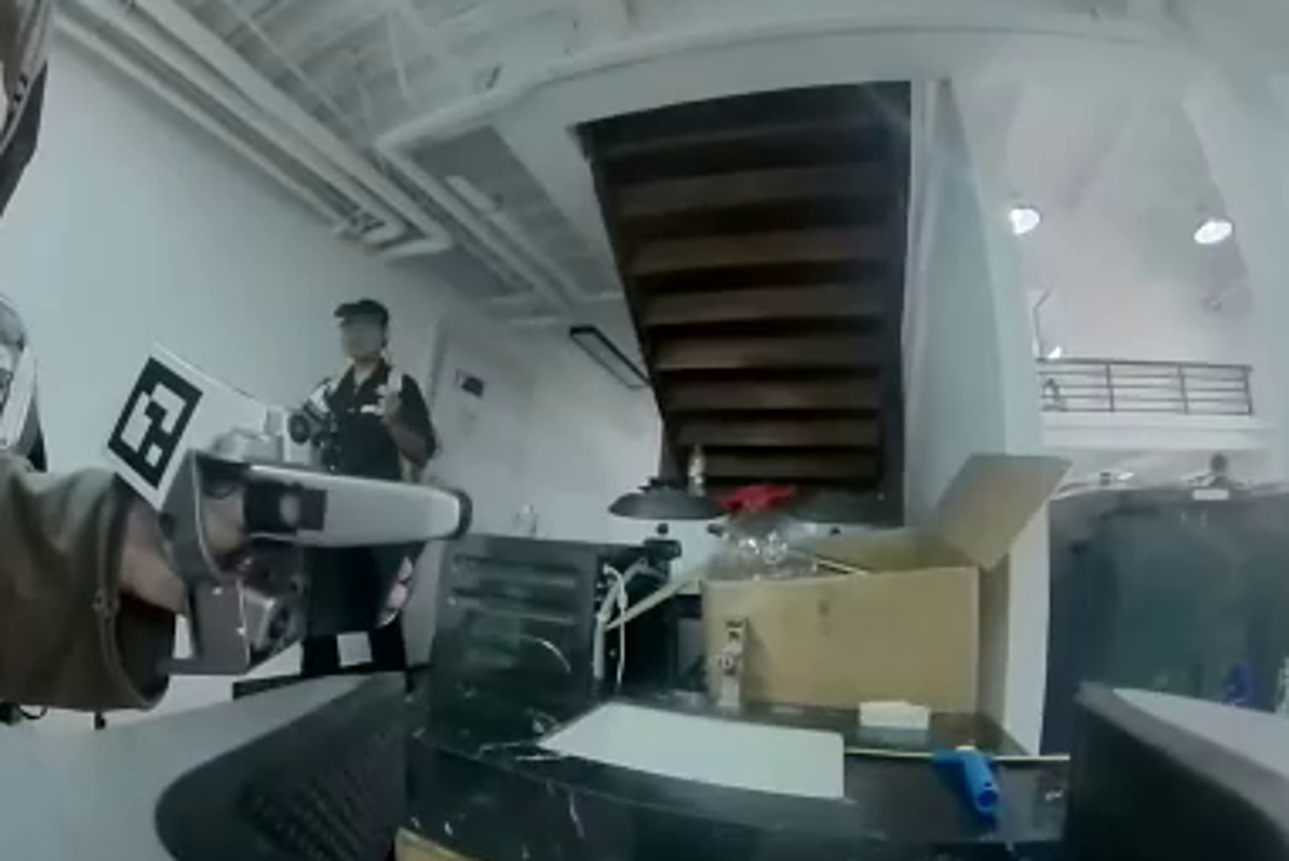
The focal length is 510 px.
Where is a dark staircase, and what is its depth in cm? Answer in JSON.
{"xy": [760, 254], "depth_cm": 216.6}
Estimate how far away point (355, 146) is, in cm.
190.3
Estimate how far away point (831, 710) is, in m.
0.898
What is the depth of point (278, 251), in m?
1.824
